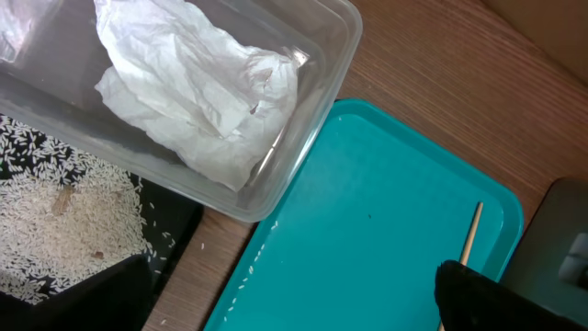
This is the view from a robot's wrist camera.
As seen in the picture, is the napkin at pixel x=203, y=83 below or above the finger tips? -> above
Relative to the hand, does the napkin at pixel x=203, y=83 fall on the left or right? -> left
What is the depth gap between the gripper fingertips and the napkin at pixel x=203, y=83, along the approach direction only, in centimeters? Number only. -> 18.4
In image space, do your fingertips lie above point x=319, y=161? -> no
